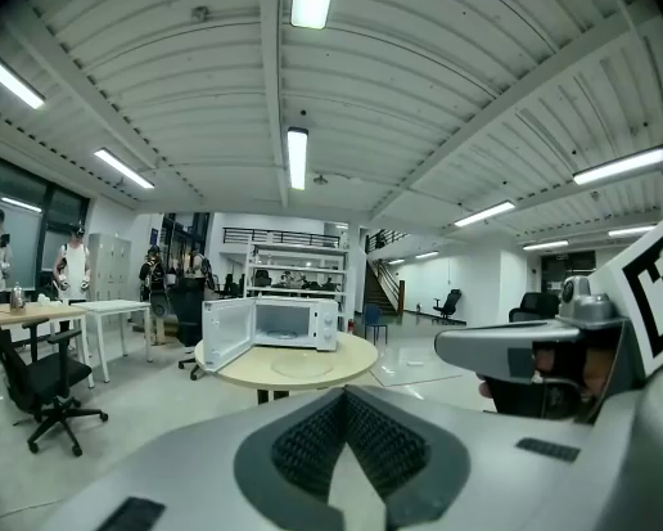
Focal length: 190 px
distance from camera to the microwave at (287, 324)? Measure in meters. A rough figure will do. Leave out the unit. 1.2
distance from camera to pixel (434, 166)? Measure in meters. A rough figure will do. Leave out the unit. 2.3
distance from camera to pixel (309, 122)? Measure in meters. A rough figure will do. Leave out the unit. 2.0
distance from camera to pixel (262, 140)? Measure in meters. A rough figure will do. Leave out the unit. 2.3
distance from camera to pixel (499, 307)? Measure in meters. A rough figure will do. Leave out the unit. 3.8
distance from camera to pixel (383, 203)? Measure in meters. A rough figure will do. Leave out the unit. 3.8
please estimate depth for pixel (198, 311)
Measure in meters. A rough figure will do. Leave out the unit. 2.1
